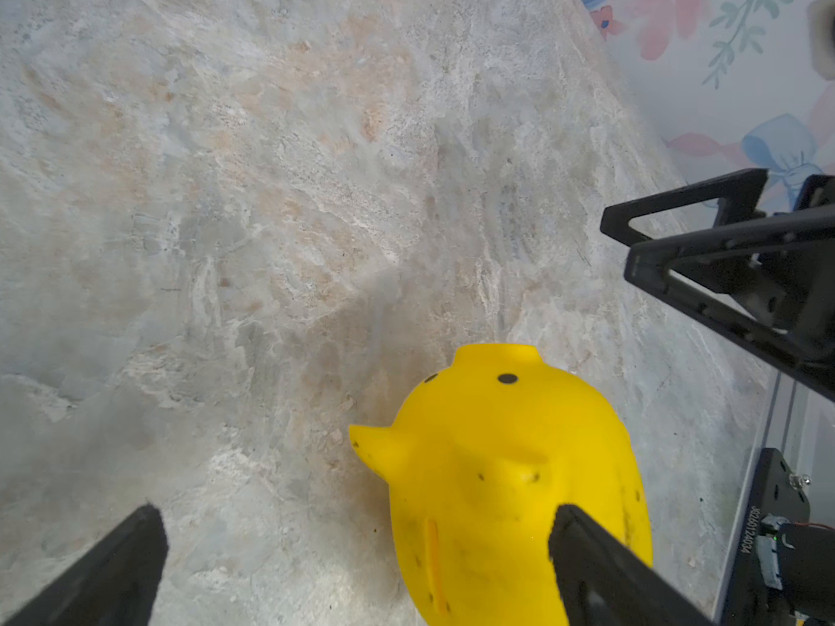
Q: what's the side-to-side gap from the fingers to the piggy bank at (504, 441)
Options: left: 4.7 cm | right: 4.7 cm
A: right: 4.7 cm
Q: how much further does the gripper need to advance to be level with the piggy bank
Options: 5.1 cm | 3.6 cm
A: 3.6 cm
